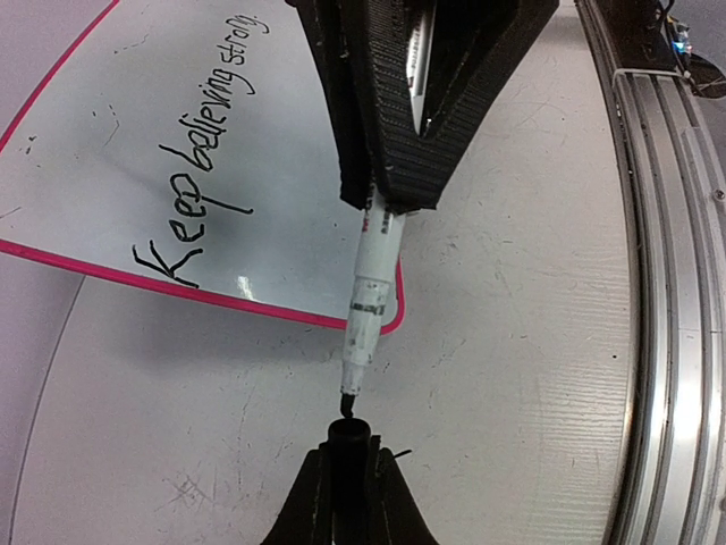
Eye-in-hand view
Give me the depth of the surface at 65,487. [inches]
around 13.8 in
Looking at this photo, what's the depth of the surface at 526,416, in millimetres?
around 236 mm
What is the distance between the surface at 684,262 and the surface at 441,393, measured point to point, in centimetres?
around 21.9 cm
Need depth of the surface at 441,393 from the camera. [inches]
around 10.5 in
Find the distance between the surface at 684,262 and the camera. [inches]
around 8.8 in
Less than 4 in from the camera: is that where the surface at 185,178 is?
no
